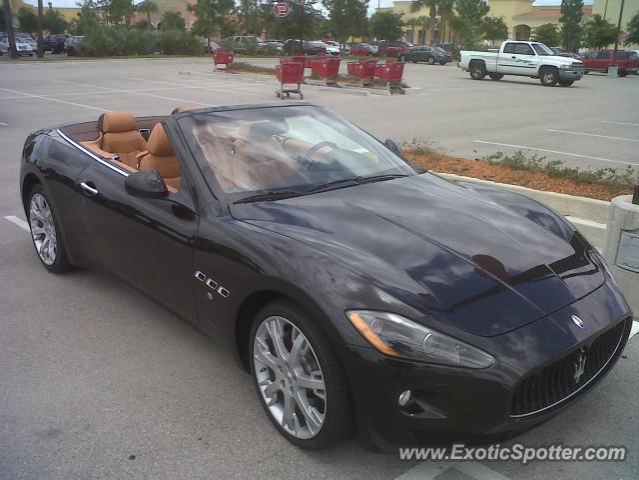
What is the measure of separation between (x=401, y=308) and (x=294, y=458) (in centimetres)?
89

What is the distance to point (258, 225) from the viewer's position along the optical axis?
3037 mm

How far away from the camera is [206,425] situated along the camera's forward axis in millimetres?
3004

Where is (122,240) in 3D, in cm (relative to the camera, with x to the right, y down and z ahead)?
(-124, 0, 385)

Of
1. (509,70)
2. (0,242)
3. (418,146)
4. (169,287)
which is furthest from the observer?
(509,70)

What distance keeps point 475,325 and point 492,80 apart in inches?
1274

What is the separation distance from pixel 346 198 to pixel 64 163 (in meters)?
2.36

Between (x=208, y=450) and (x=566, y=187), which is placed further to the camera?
(x=566, y=187)

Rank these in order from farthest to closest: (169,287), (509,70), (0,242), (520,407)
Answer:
(509,70) > (0,242) > (169,287) > (520,407)

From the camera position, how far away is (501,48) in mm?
30609

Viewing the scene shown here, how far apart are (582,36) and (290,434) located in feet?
279

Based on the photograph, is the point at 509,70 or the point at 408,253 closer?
the point at 408,253

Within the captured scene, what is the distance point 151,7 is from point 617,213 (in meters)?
82.3

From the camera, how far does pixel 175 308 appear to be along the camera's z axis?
3500mm

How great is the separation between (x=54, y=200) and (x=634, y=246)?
13.7 feet

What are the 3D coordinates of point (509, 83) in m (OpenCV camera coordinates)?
(9.33, -7.67, 29.92)

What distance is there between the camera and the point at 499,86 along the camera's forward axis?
91.1 ft

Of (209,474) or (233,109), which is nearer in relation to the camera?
(209,474)

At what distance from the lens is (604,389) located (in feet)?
10.7

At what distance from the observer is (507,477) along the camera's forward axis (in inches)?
102

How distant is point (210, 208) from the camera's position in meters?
3.23

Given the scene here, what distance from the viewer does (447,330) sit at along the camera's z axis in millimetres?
2371

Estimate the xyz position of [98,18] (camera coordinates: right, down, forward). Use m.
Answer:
(-19.21, -19.21, 52.97)
